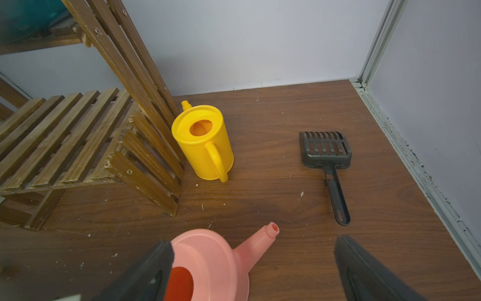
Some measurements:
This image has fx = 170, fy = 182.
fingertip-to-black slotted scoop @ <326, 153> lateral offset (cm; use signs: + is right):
+15.3
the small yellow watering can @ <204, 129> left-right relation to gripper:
left
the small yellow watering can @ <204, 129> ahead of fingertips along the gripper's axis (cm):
24.7
